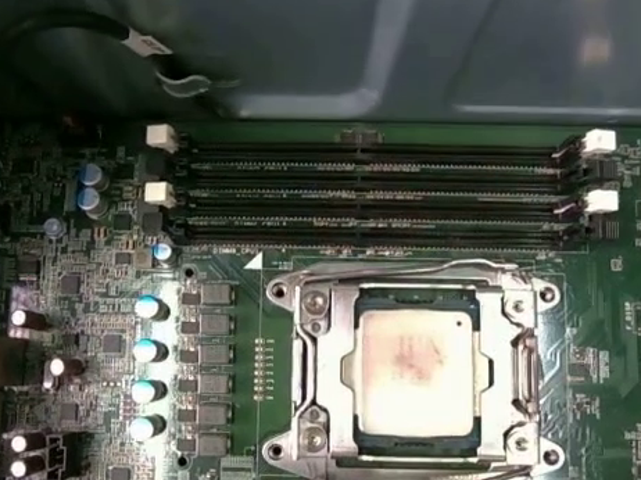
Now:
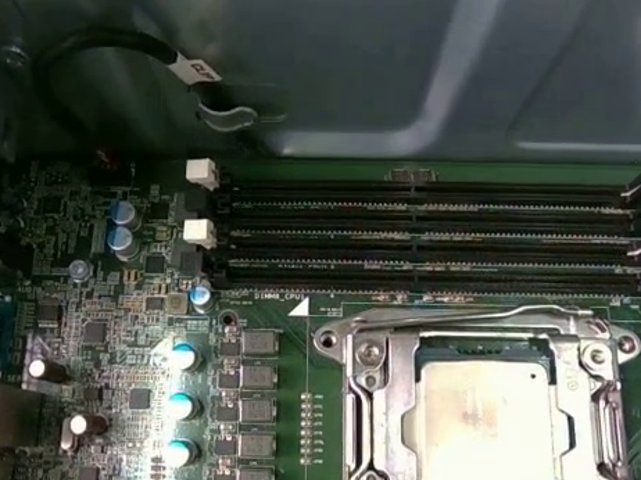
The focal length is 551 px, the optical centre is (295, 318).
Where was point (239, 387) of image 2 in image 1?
[199, 333]
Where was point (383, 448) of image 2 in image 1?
[325, 387]
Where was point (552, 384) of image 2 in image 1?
[476, 331]
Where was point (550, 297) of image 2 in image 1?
[481, 251]
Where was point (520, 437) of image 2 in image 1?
[445, 377]
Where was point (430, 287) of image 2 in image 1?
[373, 242]
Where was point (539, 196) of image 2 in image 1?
[475, 157]
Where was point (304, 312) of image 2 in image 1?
[258, 266]
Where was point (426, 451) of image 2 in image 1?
[362, 389]
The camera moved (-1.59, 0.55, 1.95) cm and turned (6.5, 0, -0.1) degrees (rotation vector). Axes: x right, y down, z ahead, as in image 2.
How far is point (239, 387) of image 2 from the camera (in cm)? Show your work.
In image 1: (199, 333)
Lens distortion: small
Corrected for the turn = (199, 333) rotated by (-6.5, 0, 0.1) degrees = (198, 396)
Parallax in x = 198 - 239 = -41 px
Pixels from centre = 198 - 295 = -97 px
Depth = (focal length * move right - pixels from centre * move ahead) / parallax = (551 * (-1.59) - (-97) * 1.95) / (-41) = (-876.09 - (-189.15)) / (-41) = -686.94 / (-41) = 16.8 cm
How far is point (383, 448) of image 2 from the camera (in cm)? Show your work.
In image 1: (325, 387)
Lens distortion: small
Corrected for the turn = (325, 387) rotated by (-6.5, 0, 0.1) degrees = (325, 452)
Parallax in x = 325 - 383 = -58 px
Pixels from centre = 325 - 295 = 30 px
Depth = (focal length * move right - pixels from centre * move ahead) / parallax = (551 * (-1.59) - 30 * 1.95) / (-58) = (-876.09 - 58.5) / (-58) = -934.59 / (-58) = 16.1 cm
